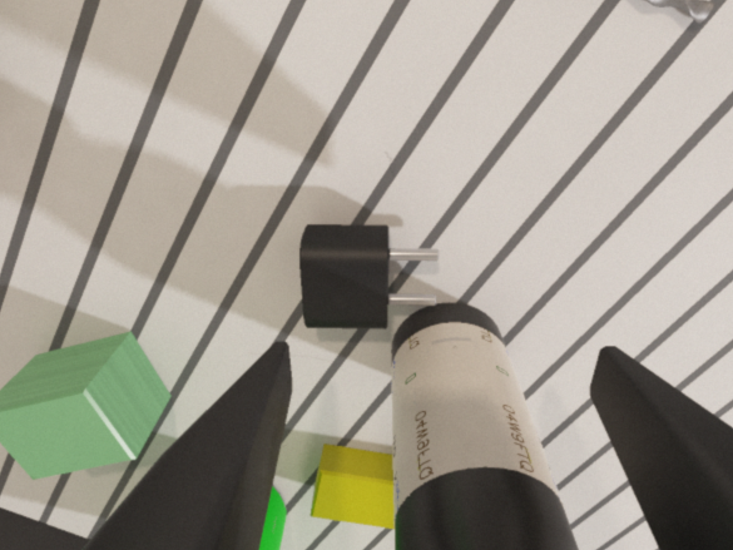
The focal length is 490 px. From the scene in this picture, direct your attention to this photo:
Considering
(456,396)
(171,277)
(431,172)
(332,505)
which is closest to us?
(456,396)

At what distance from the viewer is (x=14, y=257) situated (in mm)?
198

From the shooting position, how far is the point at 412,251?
17.5 cm

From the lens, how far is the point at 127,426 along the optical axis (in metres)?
0.196

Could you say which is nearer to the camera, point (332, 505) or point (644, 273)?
point (644, 273)

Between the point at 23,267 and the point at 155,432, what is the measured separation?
97 millimetres

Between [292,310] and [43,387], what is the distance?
98 mm

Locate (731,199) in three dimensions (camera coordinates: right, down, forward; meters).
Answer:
(0.133, -0.027, 0.177)

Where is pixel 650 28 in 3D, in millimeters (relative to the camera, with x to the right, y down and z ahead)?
(89, -77, 151)

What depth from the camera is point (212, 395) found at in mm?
229

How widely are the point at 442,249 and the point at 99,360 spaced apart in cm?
14.2

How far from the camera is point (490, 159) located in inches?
6.80

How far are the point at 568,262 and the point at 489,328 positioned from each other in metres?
0.040

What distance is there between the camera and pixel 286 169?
177 millimetres

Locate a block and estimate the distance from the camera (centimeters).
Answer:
(78, 407), 18.3 centimeters

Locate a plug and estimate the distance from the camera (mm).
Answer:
[352, 276], 168 mm

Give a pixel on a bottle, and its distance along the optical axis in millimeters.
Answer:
[469,454], 133 millimeters

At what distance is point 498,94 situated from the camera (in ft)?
0.533

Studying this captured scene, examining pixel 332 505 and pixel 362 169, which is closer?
pixel 362 169

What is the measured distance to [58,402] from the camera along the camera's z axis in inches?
7.19
